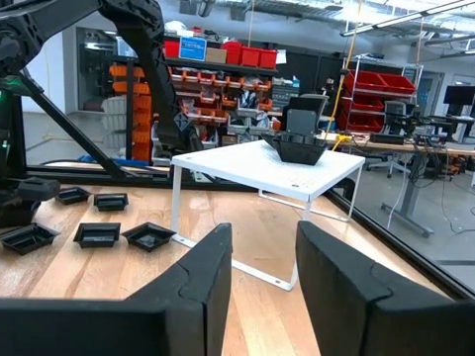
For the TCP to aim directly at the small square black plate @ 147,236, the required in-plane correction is 5.5 in left and 8.2 in down.
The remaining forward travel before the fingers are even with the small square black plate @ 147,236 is 13.7 in.
